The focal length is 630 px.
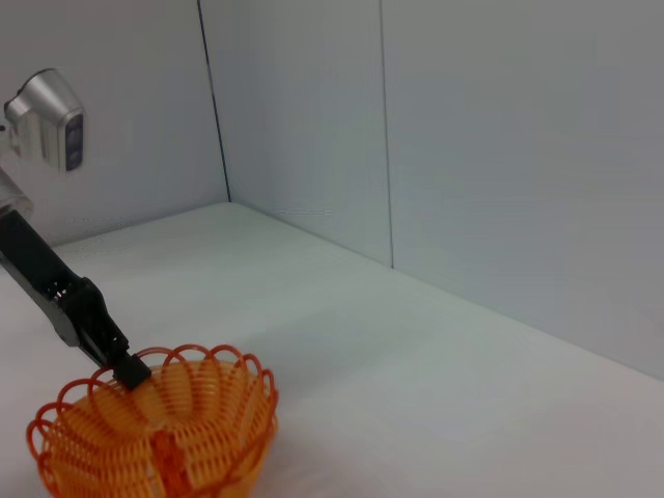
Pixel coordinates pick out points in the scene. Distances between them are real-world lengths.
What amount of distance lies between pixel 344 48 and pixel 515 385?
1.207 feet

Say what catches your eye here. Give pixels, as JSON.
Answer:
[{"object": "basket", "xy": [171, 436]}]

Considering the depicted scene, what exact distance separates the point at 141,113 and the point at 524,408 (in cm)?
67.4

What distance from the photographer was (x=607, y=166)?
0.44 metres

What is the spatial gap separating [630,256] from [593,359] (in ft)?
0.29

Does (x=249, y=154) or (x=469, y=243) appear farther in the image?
(x=249, y=154)

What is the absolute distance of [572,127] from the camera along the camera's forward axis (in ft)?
1.47

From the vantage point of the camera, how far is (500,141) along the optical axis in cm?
50.3

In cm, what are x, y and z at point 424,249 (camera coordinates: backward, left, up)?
(-61.9, -8.5, 0.1)

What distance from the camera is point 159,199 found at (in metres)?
0.93

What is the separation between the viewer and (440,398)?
1.491 feet

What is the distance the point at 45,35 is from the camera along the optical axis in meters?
0.79

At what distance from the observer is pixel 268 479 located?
395 mm

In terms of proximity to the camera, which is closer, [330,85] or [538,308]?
[538,308]

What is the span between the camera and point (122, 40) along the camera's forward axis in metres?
0.84

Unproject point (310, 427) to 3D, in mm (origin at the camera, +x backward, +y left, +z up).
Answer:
(-438, 19, -123)

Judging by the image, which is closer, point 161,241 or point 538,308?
point 538,308

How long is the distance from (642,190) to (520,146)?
3.91 inches
